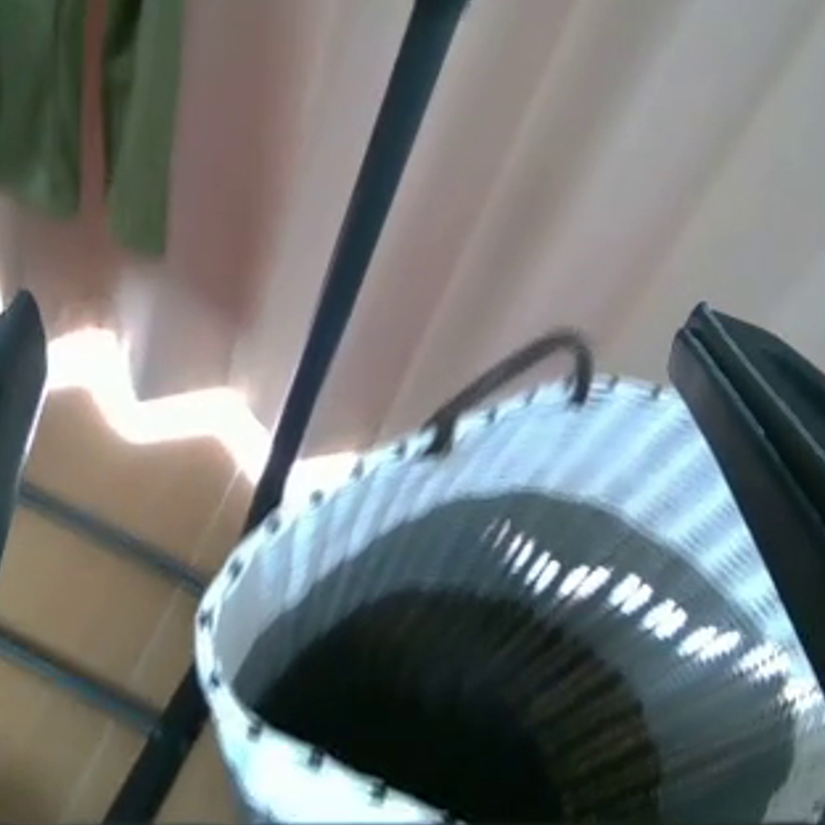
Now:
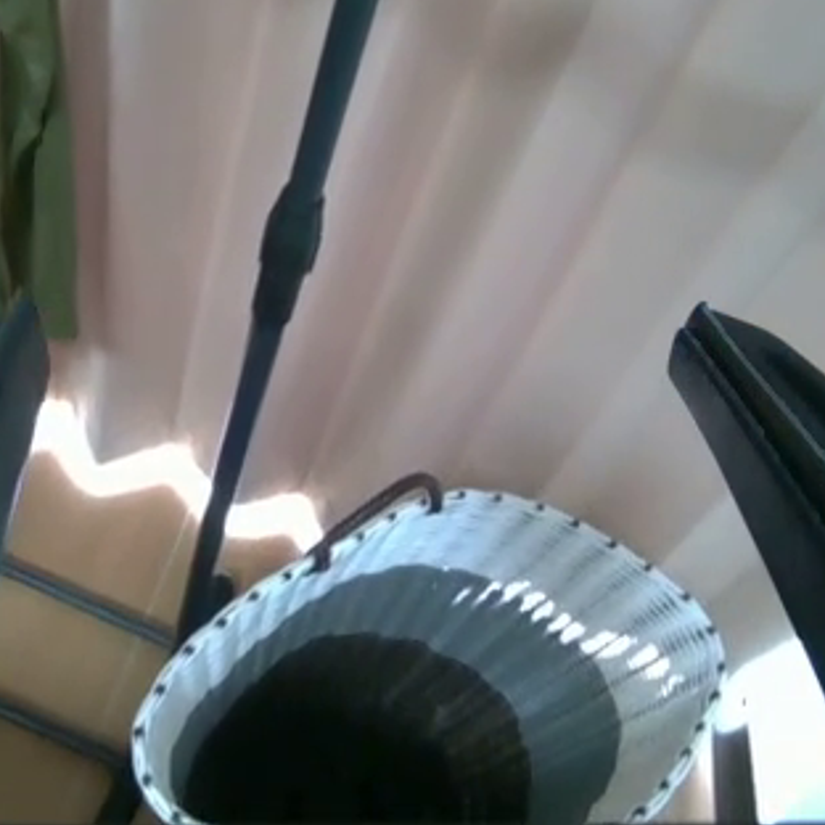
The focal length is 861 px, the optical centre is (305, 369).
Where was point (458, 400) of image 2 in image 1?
[584, 310]
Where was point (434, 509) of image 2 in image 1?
[577, 398]
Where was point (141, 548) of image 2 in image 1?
[184, 500]
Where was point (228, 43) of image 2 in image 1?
out of view
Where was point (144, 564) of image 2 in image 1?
[187, 515]
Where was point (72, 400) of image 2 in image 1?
[117, 328]
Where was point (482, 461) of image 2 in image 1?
hidden
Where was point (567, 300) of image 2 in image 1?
[744, 161]
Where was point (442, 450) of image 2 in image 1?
hidden
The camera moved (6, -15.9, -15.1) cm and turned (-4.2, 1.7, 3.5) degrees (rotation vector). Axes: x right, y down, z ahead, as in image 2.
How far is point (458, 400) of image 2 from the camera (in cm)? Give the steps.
Same point in image 1: (584, 310)
Lens distortion: small
Without the rotation = (584, 310) rotated by (4.2, -1.7, -3.5) degrees = (552, 231)
Shift in y = 231 - 400 = -169 px
Pixels from centre = 231 - 369 = -138 px
Depth = (focal length * move down - pixels from centre * move ahead) / shift = (861 * (-15.9) - (-138) * (-15.1)) / (-169) = (-13689.9 - 2083.8) / (-169) = -15773.7 / (-169) = 93.3 cm
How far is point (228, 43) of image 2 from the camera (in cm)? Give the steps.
Same point in image 1: out of view, so can't triangulate
Estimated depth ≈ 68.0 cm
